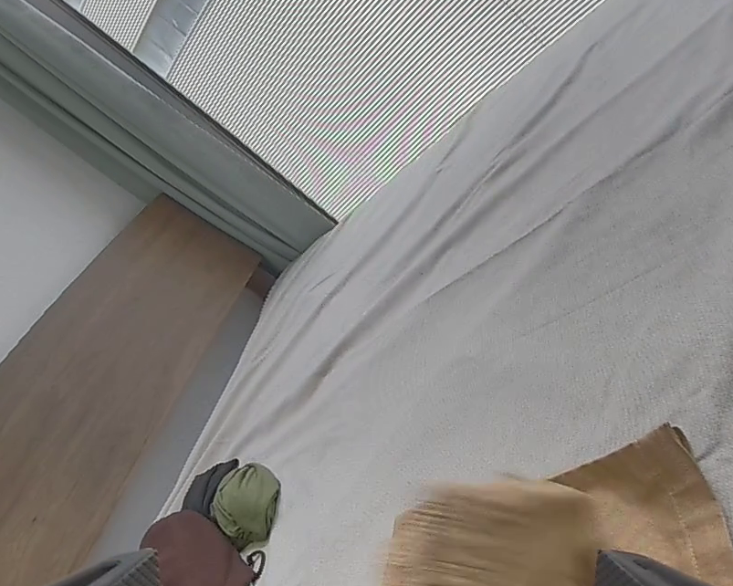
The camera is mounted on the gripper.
The distance between the lens and the spot at (71, 538) is 802 mm.
The depth of the spot at (188, 110) exceeds that of the spot at (547, 454) by 1025 mm.
Between the spot at (320, 514) and the spot at (66, 85), the one that lies farther from the camera is the spot at (66, 85).
The spot at (161, 166) has a depth from the camera of 1341 mm.
The camera depth at the spot at (668, 317) is 279 mm.
